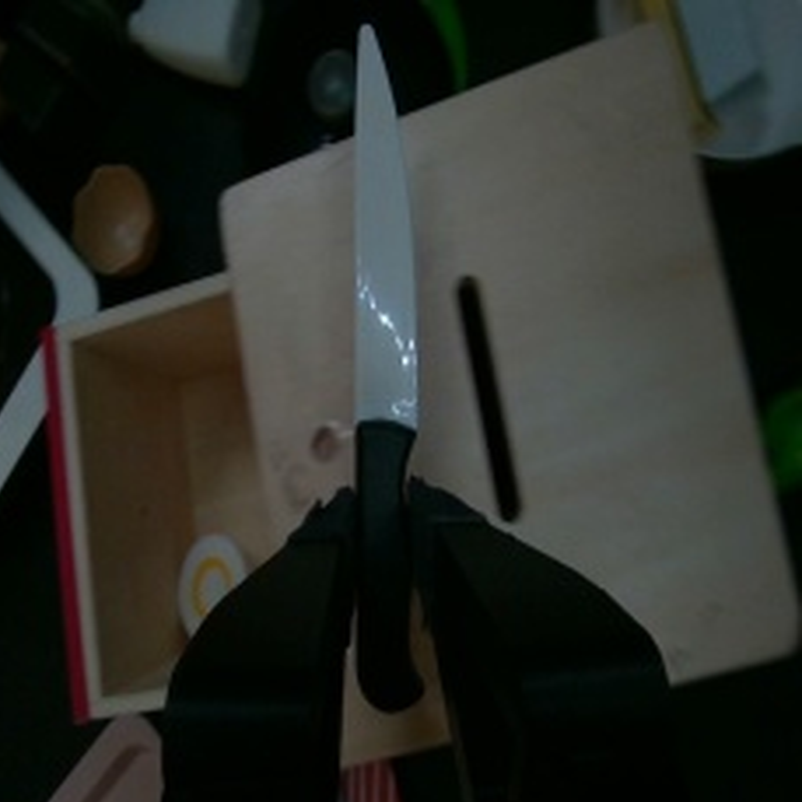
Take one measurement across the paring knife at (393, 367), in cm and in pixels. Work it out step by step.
True size: about 1.3 cm
Edges: (360, 368), (416, 367)
Apparent size = sqrt((416 - 360)^2 + (368 - 367)^2) = 56 px
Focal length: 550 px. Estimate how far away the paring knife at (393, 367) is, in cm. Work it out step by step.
Depth = focal length * true size / apparent size = 550 * 1.3 / 56 = 12.8 cm
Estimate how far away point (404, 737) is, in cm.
16.7
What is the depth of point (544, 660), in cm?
7.3
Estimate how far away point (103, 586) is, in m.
0.21
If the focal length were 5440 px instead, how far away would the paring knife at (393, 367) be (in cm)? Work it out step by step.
Depth = focal length * true size / apparent size = 5440 * 1.3 / 56 = 126.3 cm
